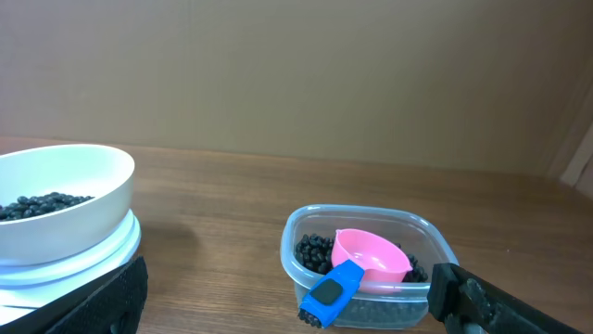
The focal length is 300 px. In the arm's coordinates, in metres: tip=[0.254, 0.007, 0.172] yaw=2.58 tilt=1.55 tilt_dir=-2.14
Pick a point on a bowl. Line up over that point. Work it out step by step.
Bowl: at (64, 218)
Going straight down, the gripper lands: below the picture
Error right in the picture ≈ -0.190 m
Error up in the picture ≈ 0.138 m
Picture right, in the arm's axes = (cos(yaw), sin(yaw)) = (cos(2.58), sin(2.58)) = (-0.846, 0.533)
Picture up, in the arm's axes = (-sin(yaw), cos(yaw)) = (-0.533, -0.846)
Move = error right × picture right + error up × picture up = -0.190 × (-0.846, 0.533) + 0.138 × (-0.533, -0.846) = (0.087, -0.218) m
New position = tip + move = (0.254, 0.007) + (0.087, -0.218) = (0.341, -0.211) m
Distance to move = √(0.087² + (-0.218)²) = 0.235 m
Lined up to begin with (within 0.02 m)? 0.235 ≥ 0.02, so no
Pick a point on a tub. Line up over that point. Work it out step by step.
Tub: at (378, 314)
Going straight down, the gripper lands: below the picture
Error right in the picture ≈ 0.081 m
Error up in the picture ≈ 0.106 m
Picture right, in the arm's axes = (cos(yaw), sin(yaw)) = (cos(2.58), sin(2.58)) = (-0.846, 0.533)
Picture up, in the arm's axes = (-sin(yaw), cos(yaw)) = (-0.533, -0.846)
Move = error right × picture right + error up × picture up = 0.081 × (-0.846, 0.533) + 0.106 × (-0.533, -0.846) = (-0.125, -0.047) m
New position = tip + move = (0.254, 0.007) + (-0.125, -0.047) = (0.129, -0.040) m
Distance to move = √((-0.125)² + (-0.047)²) = 0.134 m
Lined up to begin with (within 0.02 m)? 0.134 ≥ 0.02, so no
